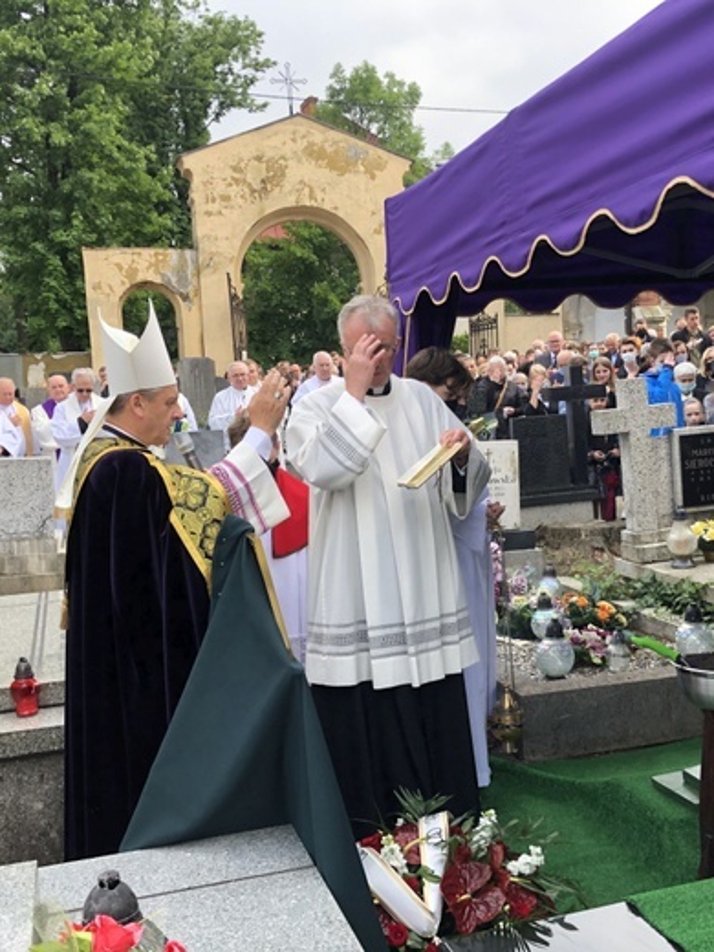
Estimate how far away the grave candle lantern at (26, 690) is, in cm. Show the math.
Opposite edges: (19, 658), (31, 716)
Real span ≈ 24.2 cm
Span in pixels = √((31 - 19)² + (716 - 658)²) = 59 px
Focal length ≈ 970 px
Depth = focal length · real span / span in pixels = 970 · 24.2 / 59 = 397.9 cm
